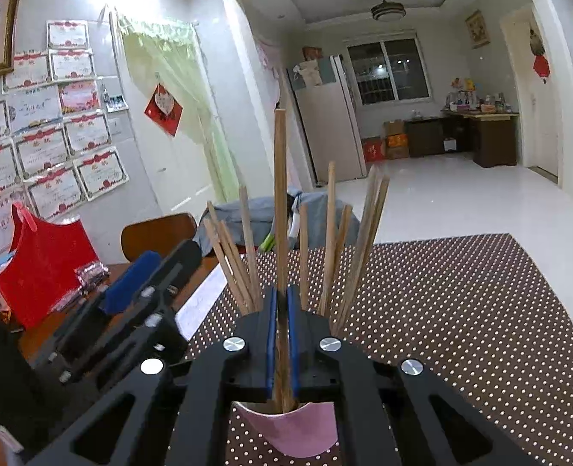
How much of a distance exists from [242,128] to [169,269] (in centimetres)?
215.8

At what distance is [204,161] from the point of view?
6.595ft

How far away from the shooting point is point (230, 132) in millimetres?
2105

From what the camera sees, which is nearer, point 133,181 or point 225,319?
point 225,319

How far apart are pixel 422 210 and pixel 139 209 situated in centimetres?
217.1

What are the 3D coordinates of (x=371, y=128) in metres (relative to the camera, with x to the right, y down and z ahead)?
(1.459, -1.778, 4.129)

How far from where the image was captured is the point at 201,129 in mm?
1980

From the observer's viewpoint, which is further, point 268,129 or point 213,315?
point 268,129

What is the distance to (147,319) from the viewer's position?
9.6 centimetres

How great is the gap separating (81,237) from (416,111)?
4657 millimetres

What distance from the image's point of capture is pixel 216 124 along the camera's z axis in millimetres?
2033

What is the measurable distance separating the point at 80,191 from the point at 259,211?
0.85m

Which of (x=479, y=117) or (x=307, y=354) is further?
(x=479, y=117)

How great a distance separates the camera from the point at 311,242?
0.63m

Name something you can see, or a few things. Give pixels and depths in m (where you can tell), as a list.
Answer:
- pink cup (298,429): 0.154 m
- chair (159,234): 0.886 m
- brown dotted mat (473,326): 0.261 m
- red bag (46,271)

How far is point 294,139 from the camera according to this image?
2902 mm

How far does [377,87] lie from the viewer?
375.8 cm

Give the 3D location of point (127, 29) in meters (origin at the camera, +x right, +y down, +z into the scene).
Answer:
(-0.961, -1.231, 1.023)
